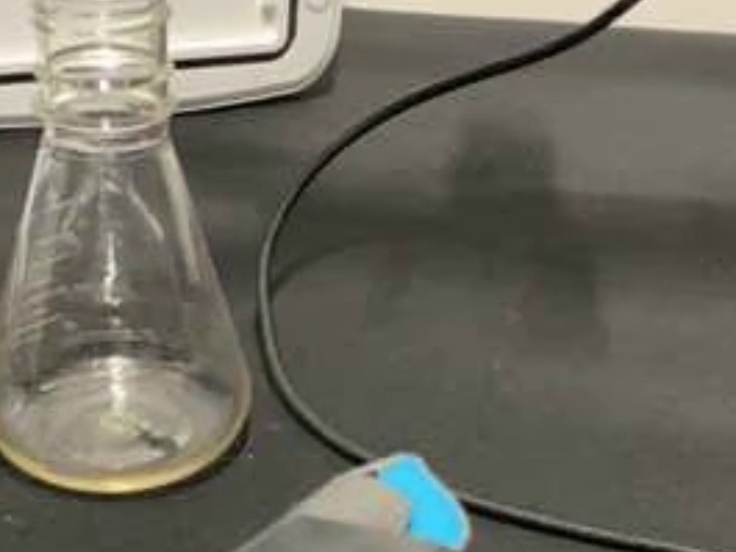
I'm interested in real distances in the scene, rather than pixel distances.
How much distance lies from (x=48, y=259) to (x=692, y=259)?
0.948 feet

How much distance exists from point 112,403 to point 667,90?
1.545 ft

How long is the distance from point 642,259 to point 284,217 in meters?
0.143

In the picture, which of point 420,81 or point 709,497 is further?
point 420,81

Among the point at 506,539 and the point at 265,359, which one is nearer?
the point at 506,539

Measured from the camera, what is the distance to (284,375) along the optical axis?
15.93 inches

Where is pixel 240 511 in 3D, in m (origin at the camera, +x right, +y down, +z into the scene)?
(-0.035, 0.065, 0.335)

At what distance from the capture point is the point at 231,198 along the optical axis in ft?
1.771

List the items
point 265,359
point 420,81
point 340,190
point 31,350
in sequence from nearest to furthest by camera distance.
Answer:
point 31,350 < point 265,359 < point 340,190 < point 420,81

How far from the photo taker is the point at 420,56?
751 mm

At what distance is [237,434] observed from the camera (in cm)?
35.4

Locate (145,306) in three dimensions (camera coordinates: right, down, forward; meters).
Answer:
(-0.058, 0.008, 0.318)

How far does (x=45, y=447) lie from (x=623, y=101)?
45.1 centimetres

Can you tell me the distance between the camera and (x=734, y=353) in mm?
443

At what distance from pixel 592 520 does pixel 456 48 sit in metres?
0.471

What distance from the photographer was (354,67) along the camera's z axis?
728mm

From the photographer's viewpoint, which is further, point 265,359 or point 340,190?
point 340,190

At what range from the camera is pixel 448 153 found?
1.983 ft

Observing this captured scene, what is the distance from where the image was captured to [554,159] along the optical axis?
60.4 centimetres

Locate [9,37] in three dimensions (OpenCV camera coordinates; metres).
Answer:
(-0.173, -0.115, 0.596)

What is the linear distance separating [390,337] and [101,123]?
0.529 ft

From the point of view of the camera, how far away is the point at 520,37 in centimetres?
79.6

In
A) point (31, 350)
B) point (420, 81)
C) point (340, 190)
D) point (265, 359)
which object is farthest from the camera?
point (420, 81)
